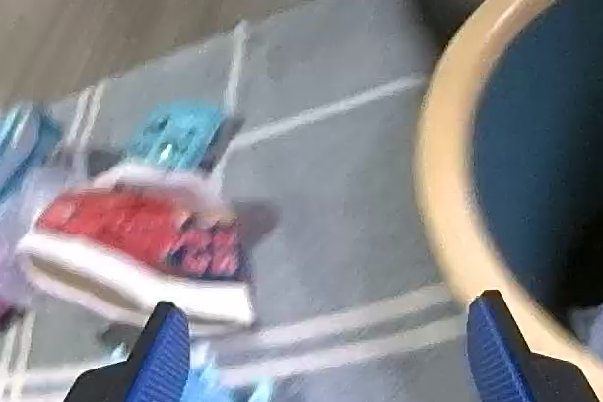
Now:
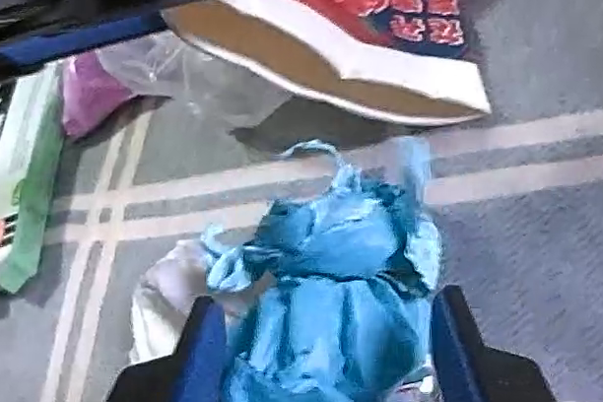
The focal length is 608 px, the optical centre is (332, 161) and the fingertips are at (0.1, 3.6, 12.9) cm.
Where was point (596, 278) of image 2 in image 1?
out of view
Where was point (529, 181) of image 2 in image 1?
[281, 369]
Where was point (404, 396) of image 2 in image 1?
out of view
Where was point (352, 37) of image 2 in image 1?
[152, 276]
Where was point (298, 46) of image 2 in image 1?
[111, 287]
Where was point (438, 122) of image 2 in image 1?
[218, 331]
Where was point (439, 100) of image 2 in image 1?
[215, 317]
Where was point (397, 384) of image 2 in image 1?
out of view
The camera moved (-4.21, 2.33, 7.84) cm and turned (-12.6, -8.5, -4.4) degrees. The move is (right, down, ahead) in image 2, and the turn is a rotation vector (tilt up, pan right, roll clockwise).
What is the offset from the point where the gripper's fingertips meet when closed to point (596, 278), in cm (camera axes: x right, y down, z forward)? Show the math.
Match in image 1: out of view, so can't triangulate
Estimated depth: about 13.6 cm
Right of the camera: about 6.4 cm
Down from the camera: about 2.8 cm
From the fingertips = (right, down, depth) - fingertips = (6.4, 2.8, 13.6) - (0.1, 3.6, 12.9) = (6.3, -0.8, 0.7) cm
Between the fingers? no
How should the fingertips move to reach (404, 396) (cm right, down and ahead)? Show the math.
Match in image 1: out of view, so can't triangulate
Estimated depth: about 13.4 cm
Right of the camera: about 1.7 cm
Down from the camera: about 5.5 cm
From the fingertips = (right, down, depth) - fingertips = (1.7, 5.5, 13.4) - (0.1, 3.6, 12.9) = (1.6, 1.9, 0.5) cm
Between the fingers? no
